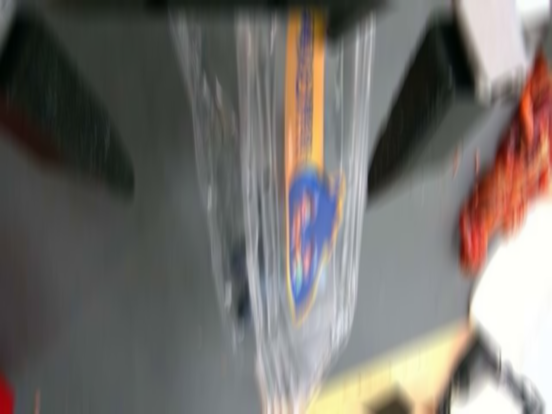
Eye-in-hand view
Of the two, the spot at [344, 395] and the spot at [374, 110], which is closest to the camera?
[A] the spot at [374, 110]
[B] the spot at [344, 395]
A
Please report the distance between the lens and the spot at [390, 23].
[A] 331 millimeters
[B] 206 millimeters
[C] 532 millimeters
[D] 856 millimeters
B
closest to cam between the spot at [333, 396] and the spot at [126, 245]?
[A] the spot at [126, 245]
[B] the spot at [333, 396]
A
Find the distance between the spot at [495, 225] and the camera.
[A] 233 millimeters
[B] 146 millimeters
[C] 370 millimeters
C
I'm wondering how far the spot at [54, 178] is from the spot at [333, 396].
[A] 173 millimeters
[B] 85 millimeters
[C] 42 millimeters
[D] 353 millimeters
D
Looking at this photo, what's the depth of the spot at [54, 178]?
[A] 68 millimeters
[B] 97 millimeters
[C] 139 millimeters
C
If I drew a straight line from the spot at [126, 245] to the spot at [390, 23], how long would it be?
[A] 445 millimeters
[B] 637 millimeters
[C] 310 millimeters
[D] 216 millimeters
D
